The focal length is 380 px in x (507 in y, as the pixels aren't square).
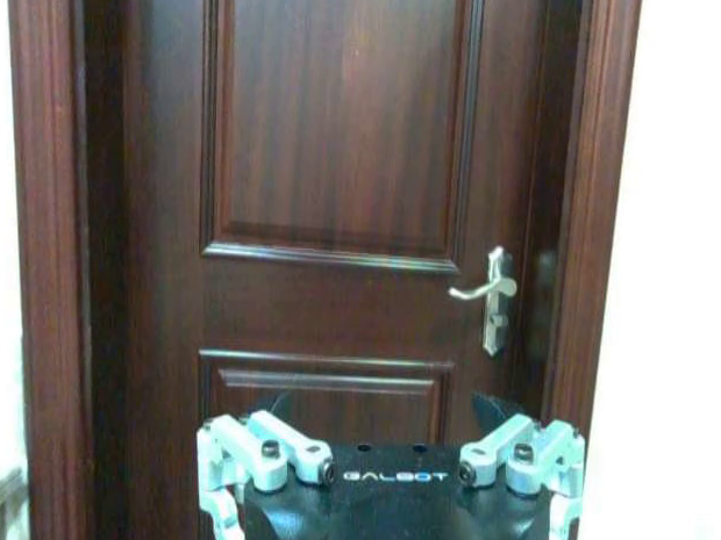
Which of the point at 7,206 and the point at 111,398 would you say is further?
the point at 111,398

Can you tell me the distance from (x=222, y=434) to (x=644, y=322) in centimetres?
68.4

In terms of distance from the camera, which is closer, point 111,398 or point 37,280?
point 37,280

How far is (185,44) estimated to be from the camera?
23.38 inches

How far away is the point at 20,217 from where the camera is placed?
49.1 cm

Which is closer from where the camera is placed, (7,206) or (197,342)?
(7,206)

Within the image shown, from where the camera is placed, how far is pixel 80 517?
53.3cm

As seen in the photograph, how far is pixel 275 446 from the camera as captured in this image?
0.136 meters

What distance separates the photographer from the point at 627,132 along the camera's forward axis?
57.4 centimetres

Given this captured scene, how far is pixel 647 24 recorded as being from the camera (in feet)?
1.846

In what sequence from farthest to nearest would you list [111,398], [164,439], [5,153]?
[164,439] → [111,398] → [5,153]

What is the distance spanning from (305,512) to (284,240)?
0.538 m

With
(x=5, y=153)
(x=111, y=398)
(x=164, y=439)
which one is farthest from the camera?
(x=164, y=439)

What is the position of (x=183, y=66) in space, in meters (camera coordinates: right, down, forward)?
(-0.279, -0.240, 0.597)

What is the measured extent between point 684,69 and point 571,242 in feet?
0.872

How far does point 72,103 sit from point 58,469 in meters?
0.373

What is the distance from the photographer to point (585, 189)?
1.829 feet

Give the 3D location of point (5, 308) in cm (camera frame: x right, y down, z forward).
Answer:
(-47.6, 3.9, 50.7)

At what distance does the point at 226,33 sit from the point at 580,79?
54.7 centimetres

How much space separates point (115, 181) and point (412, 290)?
486 mm

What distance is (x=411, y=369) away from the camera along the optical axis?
2.190 feet

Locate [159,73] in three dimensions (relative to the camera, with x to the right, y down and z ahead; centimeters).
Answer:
(-31.4, -23.1, 59.4)

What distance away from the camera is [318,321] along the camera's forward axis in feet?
2.123
